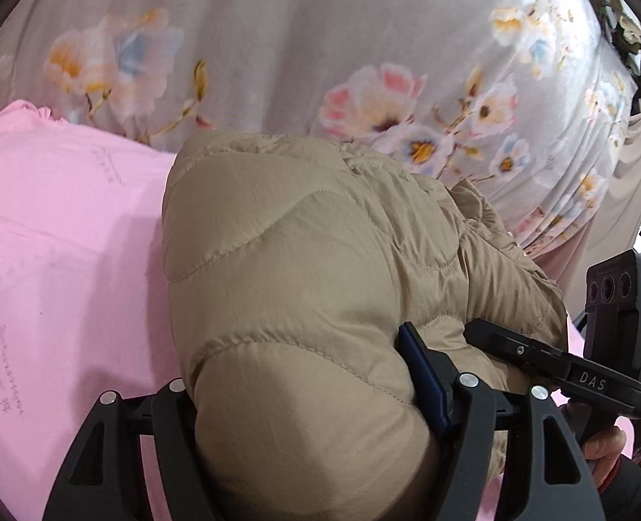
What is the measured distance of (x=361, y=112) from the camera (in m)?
0.433

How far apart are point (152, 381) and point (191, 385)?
0.116m

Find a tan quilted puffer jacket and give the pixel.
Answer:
(304, 281)

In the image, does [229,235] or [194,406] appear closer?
[194,406]

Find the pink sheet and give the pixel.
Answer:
(63, 260)

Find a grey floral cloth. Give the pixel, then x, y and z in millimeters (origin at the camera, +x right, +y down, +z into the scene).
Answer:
[322,66], at (2, -315, 347)

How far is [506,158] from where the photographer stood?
573mm

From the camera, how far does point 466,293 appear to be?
0.505ft

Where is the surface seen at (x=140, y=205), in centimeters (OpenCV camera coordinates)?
(-21.3, -6.6, 25.8)

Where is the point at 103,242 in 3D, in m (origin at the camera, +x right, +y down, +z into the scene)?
(-0.213, -0.017, 0.196)

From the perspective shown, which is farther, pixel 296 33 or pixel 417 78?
pixel 417 78

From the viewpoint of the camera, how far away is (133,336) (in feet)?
0.526

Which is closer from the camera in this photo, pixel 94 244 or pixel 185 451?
pixel 185 451

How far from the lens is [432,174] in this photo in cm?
59.1

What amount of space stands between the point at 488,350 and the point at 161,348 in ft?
0.749

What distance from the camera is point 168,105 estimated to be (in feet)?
1.079

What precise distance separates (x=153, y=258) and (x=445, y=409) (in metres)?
0.262

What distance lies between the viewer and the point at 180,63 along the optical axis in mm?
281

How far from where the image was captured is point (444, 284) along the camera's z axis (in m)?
0.146

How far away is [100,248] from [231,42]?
337 millimetres
